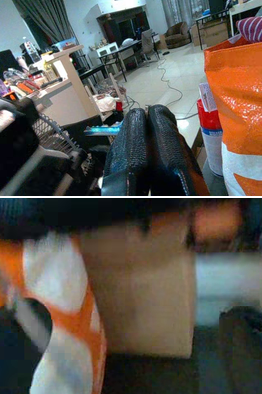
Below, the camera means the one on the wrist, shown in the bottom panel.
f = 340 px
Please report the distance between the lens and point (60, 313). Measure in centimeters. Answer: around 32.4 cm
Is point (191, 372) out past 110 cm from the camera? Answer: no
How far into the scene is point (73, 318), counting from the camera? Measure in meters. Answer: around 0.348 m
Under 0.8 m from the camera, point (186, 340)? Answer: yes
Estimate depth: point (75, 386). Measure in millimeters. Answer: around 339 mm
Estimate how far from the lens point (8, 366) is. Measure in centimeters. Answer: around 7.5 cm
